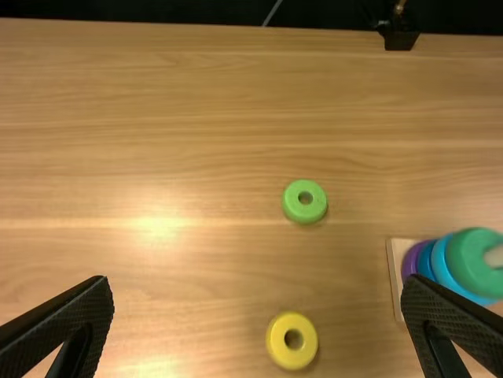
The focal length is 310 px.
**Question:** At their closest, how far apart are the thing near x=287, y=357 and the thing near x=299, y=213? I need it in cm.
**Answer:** 10 cm

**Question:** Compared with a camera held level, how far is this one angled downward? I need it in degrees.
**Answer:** 62 deg

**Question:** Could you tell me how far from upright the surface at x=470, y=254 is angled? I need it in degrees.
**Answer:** 83 deg

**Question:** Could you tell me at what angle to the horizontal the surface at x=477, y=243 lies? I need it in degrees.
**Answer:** 5 deg

